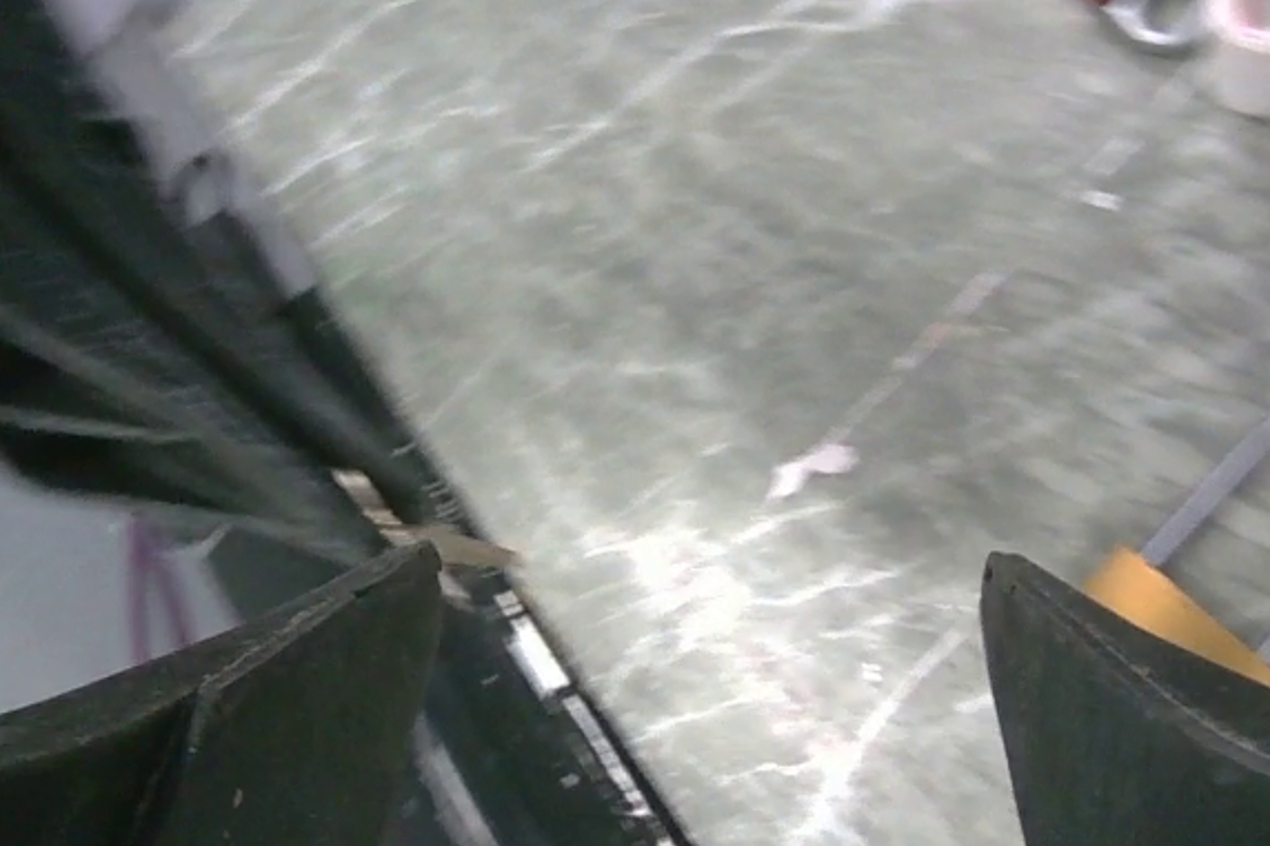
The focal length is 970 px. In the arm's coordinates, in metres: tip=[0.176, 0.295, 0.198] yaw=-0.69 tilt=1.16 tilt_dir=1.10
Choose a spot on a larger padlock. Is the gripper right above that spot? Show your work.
Larger padlock: at (1162, 605)
Spot straight below the gripper: (981, 630)
Offset right in the picture ≈ 0.055 m
Offset up in the picture ≈ 0.005 m
Picture right, in the arm's axes = (cos(yaw), sin(yaw)) = (cos(-0.69), sin(-0.69)) = (0.771, -0.637)
Picture up, in the arm's axes = (-sin(yaw), cos(yaw)) = (0.637, 0.771)
Move = offset right · picture right + offset up · picture up = 0.055 · (0.771, -0.637) + 0.005 · (0.637, 0.771) = (0.046, -0.031) m
New position = tip + move = (0.176, 0.295) + (0.046, -0.031) = (0.222, 0.264) m
Distance to move = √(0.046² + (-0.031)²) = 0.055 m
Lined up (within 0.02 m)? 0.055 ≥ 0.02, so no
